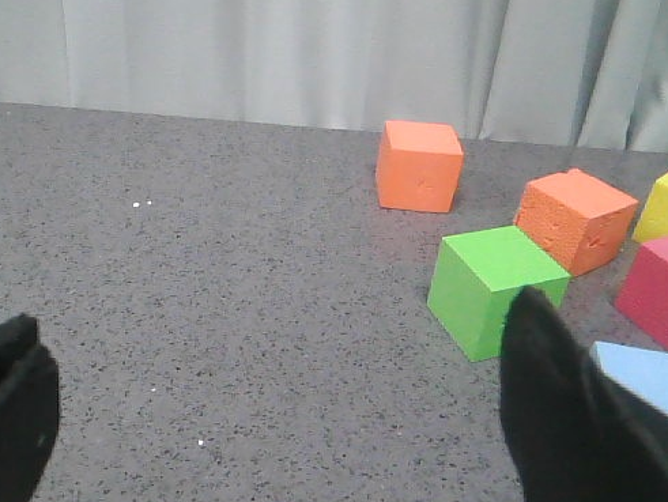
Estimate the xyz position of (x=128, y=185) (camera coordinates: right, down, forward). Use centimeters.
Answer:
(-18.3, -5.8, 58.5)

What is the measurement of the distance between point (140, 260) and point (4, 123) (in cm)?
27.9

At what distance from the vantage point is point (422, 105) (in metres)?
0.718

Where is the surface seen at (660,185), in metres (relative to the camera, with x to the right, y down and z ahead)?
(0.267, -0.054, 0.566)

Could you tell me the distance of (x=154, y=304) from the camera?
464 mm

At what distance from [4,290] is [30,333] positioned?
1.355ft

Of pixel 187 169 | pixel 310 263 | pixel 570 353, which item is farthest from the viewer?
pixel 187 169

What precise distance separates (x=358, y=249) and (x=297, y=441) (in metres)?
0.199

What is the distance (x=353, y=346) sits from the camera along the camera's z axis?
0.452m

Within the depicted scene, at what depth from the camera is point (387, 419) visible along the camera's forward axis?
15.94 inches

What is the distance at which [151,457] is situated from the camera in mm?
364

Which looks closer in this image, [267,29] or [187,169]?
[187,169]

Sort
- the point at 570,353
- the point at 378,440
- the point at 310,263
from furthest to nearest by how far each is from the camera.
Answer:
the point at 310,263 → the point at 378,440 → the point at 570,353

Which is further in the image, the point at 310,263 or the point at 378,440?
the point at 310,263

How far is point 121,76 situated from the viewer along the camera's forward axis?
685 mm

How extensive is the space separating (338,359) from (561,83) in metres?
0.427

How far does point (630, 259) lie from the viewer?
57.6 cm

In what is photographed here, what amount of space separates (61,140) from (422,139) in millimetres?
348

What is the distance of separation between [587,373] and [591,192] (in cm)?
48.5

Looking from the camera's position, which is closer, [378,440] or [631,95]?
[378,440]

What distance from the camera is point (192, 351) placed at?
1.414 ft

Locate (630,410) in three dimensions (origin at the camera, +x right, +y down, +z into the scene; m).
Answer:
(0.034, 0.018, 0.080)

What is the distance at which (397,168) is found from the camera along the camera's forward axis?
575 millimetres
